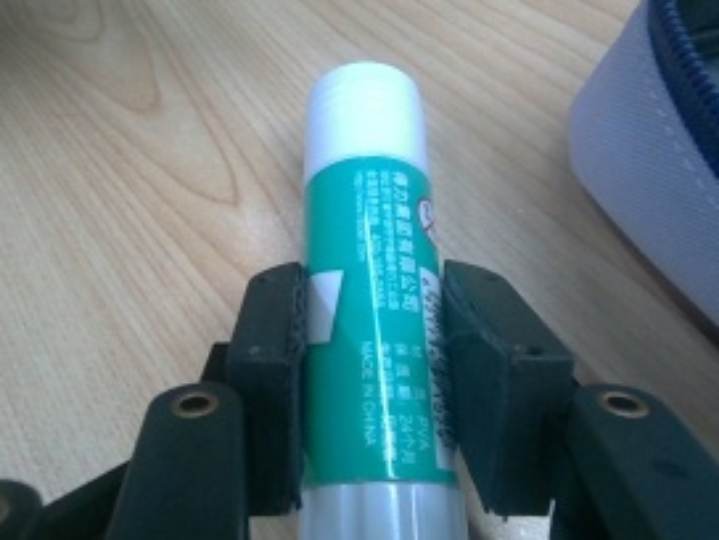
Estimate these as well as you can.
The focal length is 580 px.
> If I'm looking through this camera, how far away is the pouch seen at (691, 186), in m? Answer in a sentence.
The camera is separated from the pouch seen at (691, 186) by 0.087 metres.
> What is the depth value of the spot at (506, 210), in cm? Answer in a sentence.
The distance from the camera to the spot at (506, 210) is 13.1 centimetres.
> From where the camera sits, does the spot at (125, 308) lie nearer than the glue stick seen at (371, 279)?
No
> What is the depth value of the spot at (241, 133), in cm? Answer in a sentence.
The z-distance from the camera to the spot at (241, 133) is 14.3 centimetres.
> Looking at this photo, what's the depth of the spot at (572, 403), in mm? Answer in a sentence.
The spot at (572, 403) has a depth from the camera of 70 millimetres.
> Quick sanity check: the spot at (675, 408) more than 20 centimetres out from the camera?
No
